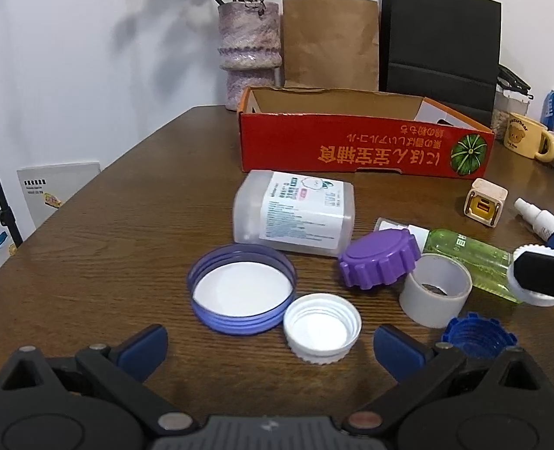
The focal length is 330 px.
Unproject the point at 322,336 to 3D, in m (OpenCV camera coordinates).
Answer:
(0.023, 0.057, 0.160)

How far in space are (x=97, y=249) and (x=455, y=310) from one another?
10.71 inches

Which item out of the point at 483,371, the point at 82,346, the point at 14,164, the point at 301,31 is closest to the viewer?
the point at 483,371

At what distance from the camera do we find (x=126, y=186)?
1.143 ft

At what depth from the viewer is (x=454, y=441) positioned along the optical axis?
45mm

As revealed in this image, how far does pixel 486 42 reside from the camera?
0.498m

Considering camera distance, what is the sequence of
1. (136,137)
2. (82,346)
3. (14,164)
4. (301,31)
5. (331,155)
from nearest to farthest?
1. (82,346)
2. (331,155)
3. (301,31)
4. (136,137)
5. (14,164)

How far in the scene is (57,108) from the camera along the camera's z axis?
2.608ft

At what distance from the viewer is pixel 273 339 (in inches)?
6.86

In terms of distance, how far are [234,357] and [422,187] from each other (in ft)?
0.961

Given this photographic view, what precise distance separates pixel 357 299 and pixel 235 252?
89 millimetres

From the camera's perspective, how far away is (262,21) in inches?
21.77

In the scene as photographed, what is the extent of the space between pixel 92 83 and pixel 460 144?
0.903 m

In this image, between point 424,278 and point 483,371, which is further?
point 424,278

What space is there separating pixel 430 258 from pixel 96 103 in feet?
3.060

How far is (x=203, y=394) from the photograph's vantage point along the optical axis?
0.143 meters

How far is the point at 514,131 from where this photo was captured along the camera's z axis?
0.535 meters

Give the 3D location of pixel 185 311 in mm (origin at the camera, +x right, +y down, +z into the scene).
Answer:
(-57, 53, 191)

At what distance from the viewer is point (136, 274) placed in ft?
0.722

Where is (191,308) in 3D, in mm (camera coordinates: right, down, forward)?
(-53, 51, 193)

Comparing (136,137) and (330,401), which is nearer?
(330,401)

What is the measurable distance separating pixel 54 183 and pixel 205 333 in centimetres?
106.4

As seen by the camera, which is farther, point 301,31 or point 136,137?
point 136,137
